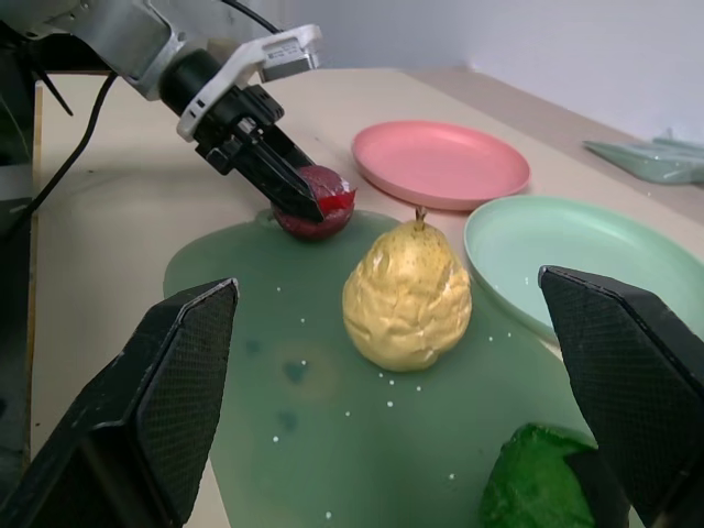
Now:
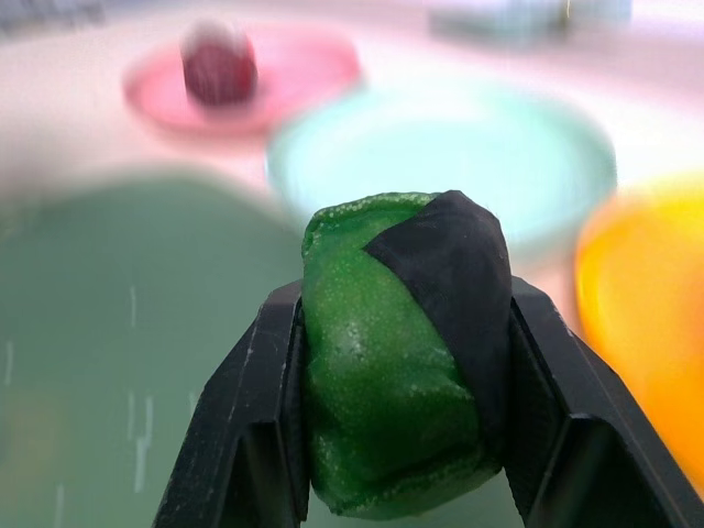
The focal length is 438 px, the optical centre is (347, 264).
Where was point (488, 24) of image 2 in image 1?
[637, 157]
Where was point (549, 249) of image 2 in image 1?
hidden
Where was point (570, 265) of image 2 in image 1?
hidden
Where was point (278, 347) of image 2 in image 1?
on the gripper
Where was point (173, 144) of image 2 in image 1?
[380, 193]
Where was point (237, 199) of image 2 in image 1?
hidden
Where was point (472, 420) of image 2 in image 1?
on the gripper
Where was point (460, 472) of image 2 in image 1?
on the gripper
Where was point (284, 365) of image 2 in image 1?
on the gripper
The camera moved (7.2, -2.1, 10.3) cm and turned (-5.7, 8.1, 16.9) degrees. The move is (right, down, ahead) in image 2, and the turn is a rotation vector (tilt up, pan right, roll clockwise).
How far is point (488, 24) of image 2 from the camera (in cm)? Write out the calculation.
In image 1: (637, 157)
Lens distortion: small
With the camera's turn undone = (637, 157) rotated by (5.7, -8.1, -16.9) degrees = (518, 51)
Disparity in x = 518 - 488 = 30 px
Pixels from centre = 518 - 347 = 171 px
Depth = (focal length * move right - pixels from centre * move ahead) / disparity = (438 * 7.2 - 171 * 10.3) / 30 = (3153.6 - 1761.3) / 30 = 1392.3 / 30 = 46.4 cm
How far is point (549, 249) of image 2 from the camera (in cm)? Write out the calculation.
In image 1: hidden, so can't triangulate
Estimated depth ~ 19.5 cm
